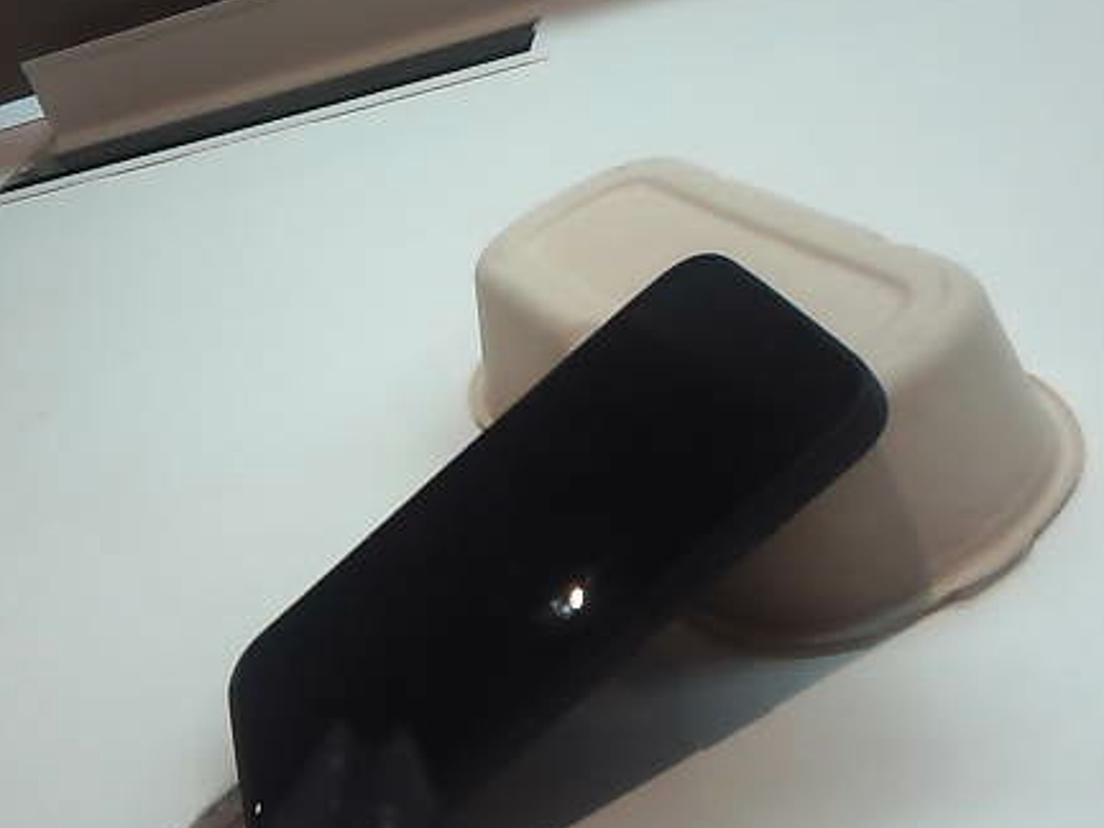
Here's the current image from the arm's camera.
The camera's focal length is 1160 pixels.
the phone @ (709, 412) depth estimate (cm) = 24.8
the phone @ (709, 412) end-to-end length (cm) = 16.4
